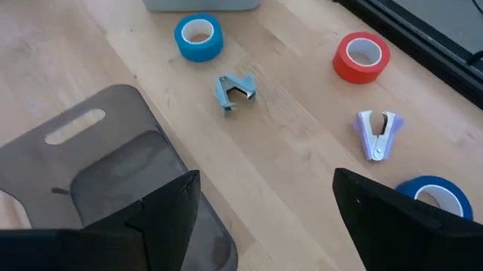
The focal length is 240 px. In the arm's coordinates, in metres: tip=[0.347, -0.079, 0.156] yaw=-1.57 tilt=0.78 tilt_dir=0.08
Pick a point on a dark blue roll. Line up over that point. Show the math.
Dark blue roll: pixel (426, 193)
Spot straight below the gripper: (265, 217)
Error right in the picture ≈ 0.158 m
Error up in the picture ≈ 0.019 m
Picture right, in the arm's axes = (cos(yaw), sin(yaw)) = (cos(-1.57), sin(-1.57)) = (0.001, -1.000)
Picture up, in the arm's axes = (-sin(yaw), cos(yaw)) = (1.000, 0.001)
Move = error right × picture right + error up × picture up = 0.158 × (0.001, -1.000) + 0.019 × (1.000, 0.001) = (0.019, -0.158) m
New position = tip + move = (0.347, -0.079) + (0.019, -0.158) = (0.366, -0.237) m
Distance to move = √(0.019² + (-0.158)²) = 0.159 m
Lined up before moving (within 0.02 m)? 0.159 ≥ 0.02, so no
